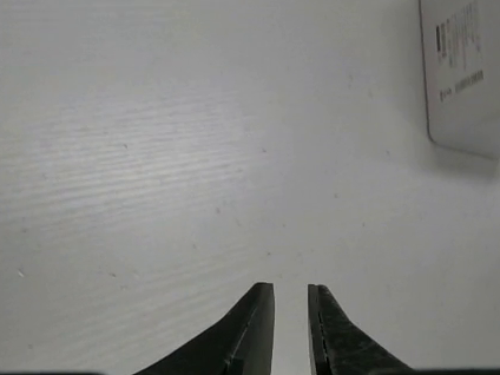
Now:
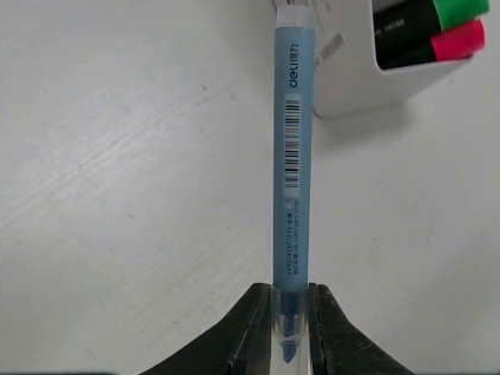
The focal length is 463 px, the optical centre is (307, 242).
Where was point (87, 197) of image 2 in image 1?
[237, 121]
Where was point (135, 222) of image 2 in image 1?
[266, 158]
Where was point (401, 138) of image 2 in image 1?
[490, 187]
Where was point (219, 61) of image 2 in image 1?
[368, 63]
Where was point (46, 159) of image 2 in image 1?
[217, 78]
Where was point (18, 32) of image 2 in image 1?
out of view
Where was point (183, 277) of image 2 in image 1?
[288, 220]
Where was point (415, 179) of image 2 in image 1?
[492, 227]
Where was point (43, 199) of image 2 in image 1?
[204, 107]
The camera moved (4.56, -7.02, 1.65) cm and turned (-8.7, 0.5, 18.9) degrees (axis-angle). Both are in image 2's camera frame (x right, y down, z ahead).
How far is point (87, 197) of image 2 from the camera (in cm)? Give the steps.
Match in image 1: (237, 121)
Lens distortion: small
With the camera's turn undone = (237, 121) rotated by (8.7, -0.5, -18.9) degrees = (180, 75)
Parallax in y = 75 - 197 = -122 px
Pixels from centre = 75 - 242 = -167 px
Depth = (focal length * move down - pixels from centre * move ahead) / parallax = (463 * (-7.02) - (-167) * 1.65) / (-122) = (-3250.26 - (-275.55)) / (-122) = -2974.71 / (-122) = 24.4 cm
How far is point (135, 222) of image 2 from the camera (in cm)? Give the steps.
Match in image 1: (266, 158)
Lens distortion: small
With the camera's turn undone = (266, 158) rotated by (8.7, -0.5, -18.9) degrees = (223, 103)
Parallax in y = 103 - 222 = -119 px
Pixels from centre = 103 - 242 = -139 px
Depth = (focal length * move down - pixels from centre * move ahead) / parallax = (463 * (-7.02) - (-139) * 1.65) / (-119) = (-3250.26 - (-229.35)) / (-119) = -3020.91 / (-119) = 25.4 cm
